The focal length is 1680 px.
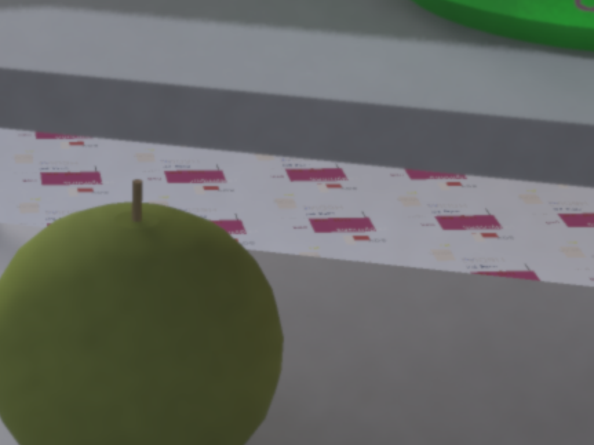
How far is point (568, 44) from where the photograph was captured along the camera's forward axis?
0.296 m

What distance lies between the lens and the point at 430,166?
0.881 feet

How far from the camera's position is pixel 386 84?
10.79 inches

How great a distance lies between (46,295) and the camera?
39.2 cm

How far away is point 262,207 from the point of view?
2.900 m

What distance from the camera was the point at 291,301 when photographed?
1.733ft

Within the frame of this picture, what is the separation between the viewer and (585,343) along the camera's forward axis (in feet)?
1.688

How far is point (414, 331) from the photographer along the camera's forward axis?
51.5 cm
